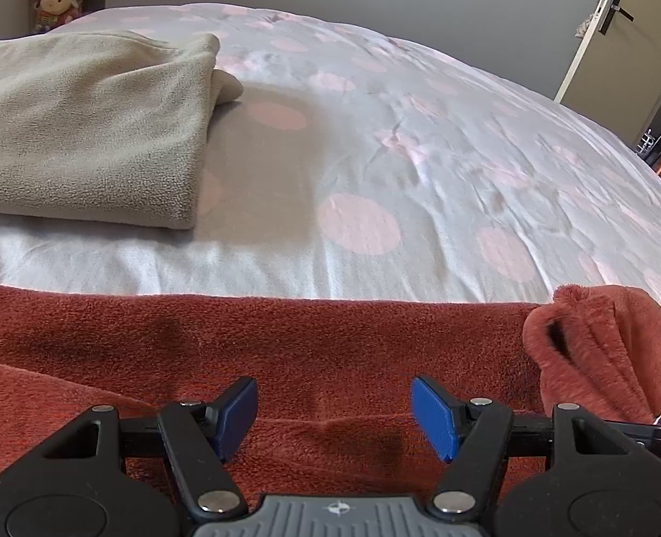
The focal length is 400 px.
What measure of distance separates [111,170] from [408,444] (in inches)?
9.86

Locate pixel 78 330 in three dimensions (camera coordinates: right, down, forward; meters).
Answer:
(-0.122, 0.028, 0.166)

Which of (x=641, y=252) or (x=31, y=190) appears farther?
(x=641, y=252)

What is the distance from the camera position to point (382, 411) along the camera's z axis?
7.74 inches

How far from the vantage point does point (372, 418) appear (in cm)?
18.8

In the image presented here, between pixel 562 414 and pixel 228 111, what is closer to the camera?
pixel 562 414

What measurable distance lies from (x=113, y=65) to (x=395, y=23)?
1.62 m

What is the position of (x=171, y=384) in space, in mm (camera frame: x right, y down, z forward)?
(-77, 55, 178)

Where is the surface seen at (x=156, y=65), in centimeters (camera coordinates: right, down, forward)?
(-16.4, -19.3, 31.9)

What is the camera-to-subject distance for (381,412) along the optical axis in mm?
196

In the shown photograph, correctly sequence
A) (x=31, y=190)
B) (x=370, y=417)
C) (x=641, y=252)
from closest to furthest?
(x=370, y=417) < (x=31, y=190) < (x=641, y=252)

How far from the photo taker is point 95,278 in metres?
0.23

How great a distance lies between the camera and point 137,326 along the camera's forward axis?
0.18m

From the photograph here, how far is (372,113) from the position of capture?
503 millimetres

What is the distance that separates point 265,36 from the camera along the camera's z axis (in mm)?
693

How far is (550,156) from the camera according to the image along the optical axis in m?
0.61

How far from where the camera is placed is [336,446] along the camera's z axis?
6.75 inches

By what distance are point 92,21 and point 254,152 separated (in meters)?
0.75

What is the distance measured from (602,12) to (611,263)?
5.693ft

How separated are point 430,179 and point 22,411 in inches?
15.98

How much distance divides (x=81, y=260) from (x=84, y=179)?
56 mm

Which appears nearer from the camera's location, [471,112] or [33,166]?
[33,166]

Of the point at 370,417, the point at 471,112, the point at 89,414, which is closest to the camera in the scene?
the point at 89,414
